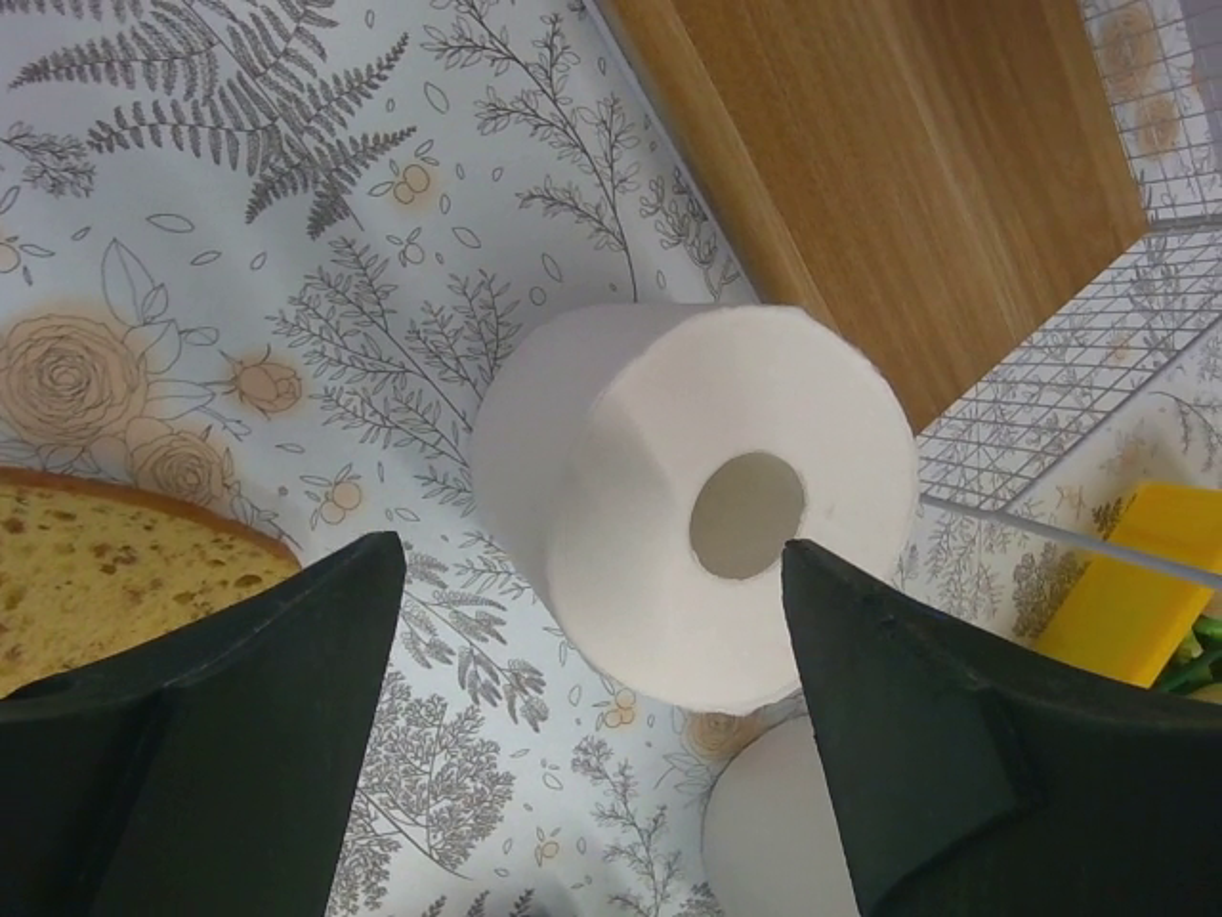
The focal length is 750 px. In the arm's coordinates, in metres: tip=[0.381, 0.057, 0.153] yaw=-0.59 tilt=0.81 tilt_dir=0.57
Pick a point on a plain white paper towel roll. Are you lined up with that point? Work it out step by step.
Plain white paper towel roll: pixel (655, 444)
Where the gripper would land if lowered vertically: (532, 517)
Error right in the image ~ 0.029 m
Error up in the image ~ 0.017 m
Image right, in the arm's axes = (cos(yaw), sin(yaw)) = (cos(-0.59), sin(-0.59)) = (0.831, -0.556)
Image up, in the arm's axes = (-sin(yaw), cos(yaw)) = (0.556, 0.831)
Move = error right * image right + error up * image up = 0.029 * (0.831, -0.556) + 0.017 * (0.556, 0.831) = (0.034, -0.002) m
Goal = tip + move = (0.381, 0.057) + (0.034, -0.002) = (0.415, 0.055) m
Distance to move = sqrt(0.034**2 + (-0.002)**2) = 0.034 m
Lined up (within 0.02 m)? 0.034 >= 0.02, so no
